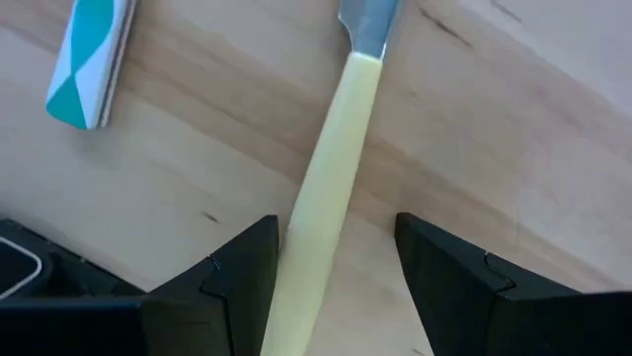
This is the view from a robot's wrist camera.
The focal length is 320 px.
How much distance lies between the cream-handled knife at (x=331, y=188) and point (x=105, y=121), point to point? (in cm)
7.3 centimeters

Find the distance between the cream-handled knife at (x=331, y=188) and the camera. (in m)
0.094 meters

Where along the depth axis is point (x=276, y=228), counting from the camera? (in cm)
9.6 centimeters

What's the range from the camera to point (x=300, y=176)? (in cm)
10.0 centimeters

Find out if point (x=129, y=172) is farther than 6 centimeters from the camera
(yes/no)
yes

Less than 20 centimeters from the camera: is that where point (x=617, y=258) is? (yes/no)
yes

